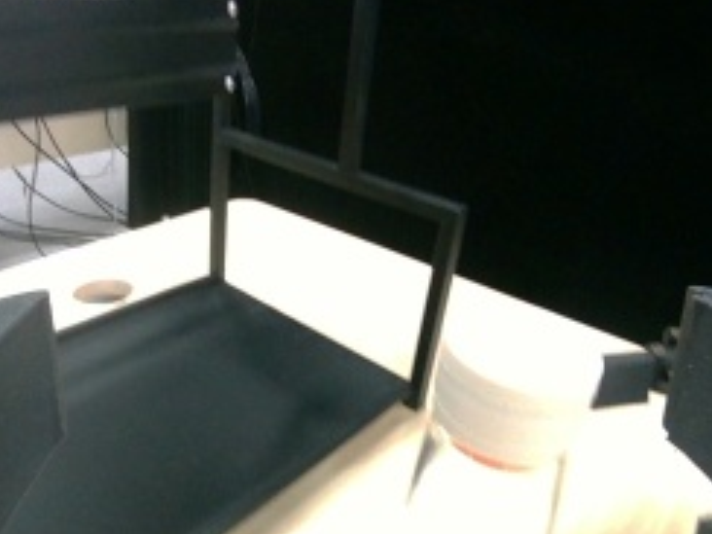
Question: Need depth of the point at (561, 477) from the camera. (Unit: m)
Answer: 0.246 m.

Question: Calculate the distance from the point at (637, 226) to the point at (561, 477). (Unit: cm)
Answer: 81.0 cm.

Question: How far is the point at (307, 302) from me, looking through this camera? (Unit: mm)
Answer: 518 mm.

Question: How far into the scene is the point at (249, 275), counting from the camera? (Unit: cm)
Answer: 55.0 cm.

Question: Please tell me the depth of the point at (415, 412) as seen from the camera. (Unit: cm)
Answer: 40.6 cm.

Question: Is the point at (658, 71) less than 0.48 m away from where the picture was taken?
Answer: No.

